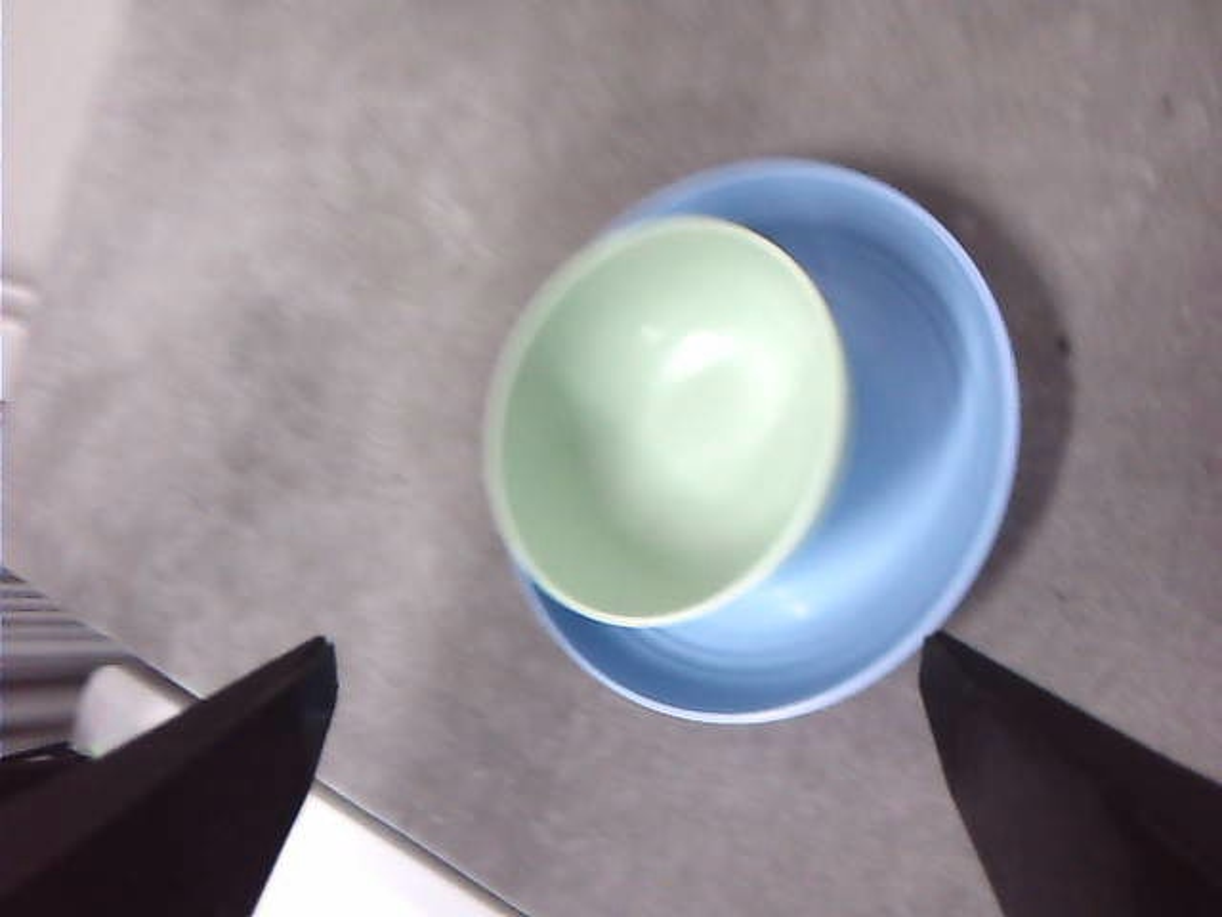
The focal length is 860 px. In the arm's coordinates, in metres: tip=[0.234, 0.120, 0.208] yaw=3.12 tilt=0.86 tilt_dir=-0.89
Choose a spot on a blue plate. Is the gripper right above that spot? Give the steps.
Blue plate: pixel (902, 543)
Where the gripper would land: (987, 674)
Offset right in the image ≈ -0.023 m
Offset up in the image ≈ 0.043 m
Image right, in the arm's axes = (cos(yaw), sin(yaw)) = (cos(3.12), sin(3.12)) = (-1.000, 0.022)
Image up, in the arm's axes = (-sin(yaw), cos(yaw)) = (-0.022, -1.000)
Move = offset right · image right + offset up · image up = -0.023 · (-1.000, 0.022) + 0.043 · (-0.022, -1.000) = (0.022, -0.044) m
Goal = tip + move = (0.234, 0.120) + (0.022, -0.044) = (0.256, 0.076) m
Distance to move = √(0.022² + (-0.044)²) = 0.049 m
Lined up (within 0.02 m)? 0.049 ≥ 0.02, so no
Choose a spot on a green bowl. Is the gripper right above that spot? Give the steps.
Green bowl: pixel (669, 402)
Where the gripper would land: (987, 674)
Offset right in the image ≈ -0.106 m
Offset up in the image ≈ 0.104 m
Image right, in the arm's axes = (cos(yaw), sin(yaw)) = (cos(3.12), sin(3.12)) = (-1.000, 0.022)
Image up, in the arm's axes = (-sin(yaw), cos(yaw)) = (-0.022, -1.000)
Move = offset right · image right + offset up · image up = -0.106 · (-1.000, 0.022) + 0.104 · (-0.022, -1.000) = (0.104, -0.106) m
Goal = tip + move = (0.234, 0.120) + (0.104, -0.106) = (0.338, 0.014) m
Distance to move = √(0.104² + (-0.106)²) = 0.148 m
Lined up (within 0.02 m)? 0.148 ≥ 0.02, so no
